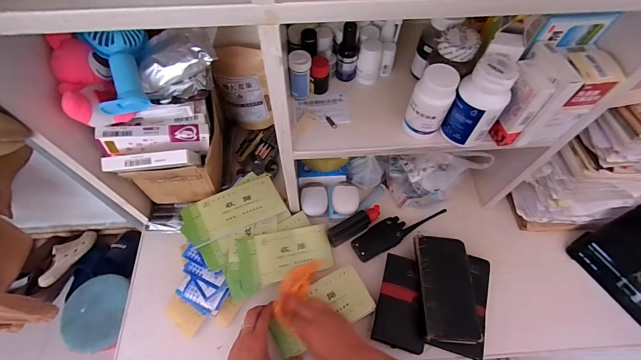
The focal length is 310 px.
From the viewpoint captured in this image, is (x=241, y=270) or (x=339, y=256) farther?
(x=339, y=256)

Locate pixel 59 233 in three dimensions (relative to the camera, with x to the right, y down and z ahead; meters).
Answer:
(-1.104, 0.226, 1.328)

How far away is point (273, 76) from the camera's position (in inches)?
12.60

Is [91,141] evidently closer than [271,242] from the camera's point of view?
Yes

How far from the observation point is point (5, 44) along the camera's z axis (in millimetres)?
340

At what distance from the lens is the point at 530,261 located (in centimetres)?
67.7

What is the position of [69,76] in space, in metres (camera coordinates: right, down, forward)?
(-0.324, -0.134, 0.405)

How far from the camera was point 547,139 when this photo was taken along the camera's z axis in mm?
455

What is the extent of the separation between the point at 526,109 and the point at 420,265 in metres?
0.305

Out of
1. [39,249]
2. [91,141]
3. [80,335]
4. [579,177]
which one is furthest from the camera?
[39,249]

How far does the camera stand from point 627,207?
555 millimetres

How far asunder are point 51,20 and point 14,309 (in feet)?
1.764

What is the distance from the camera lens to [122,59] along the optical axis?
421mm

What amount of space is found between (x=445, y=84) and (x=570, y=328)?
0.610m

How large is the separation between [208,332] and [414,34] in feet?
1.964

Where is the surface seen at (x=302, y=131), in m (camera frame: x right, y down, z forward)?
(-0.027, -0.072, 0.472)

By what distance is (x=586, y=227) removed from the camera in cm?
63.2

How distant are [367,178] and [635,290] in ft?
1.682

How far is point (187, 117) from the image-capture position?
19.29 inches

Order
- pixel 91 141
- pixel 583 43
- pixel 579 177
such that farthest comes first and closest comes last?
1. pixel 579 177
2. pixel 91 141
3. pixel 583 43

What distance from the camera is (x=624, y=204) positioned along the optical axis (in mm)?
556

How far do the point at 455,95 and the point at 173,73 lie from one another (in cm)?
39.3

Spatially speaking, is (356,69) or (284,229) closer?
(356,69)
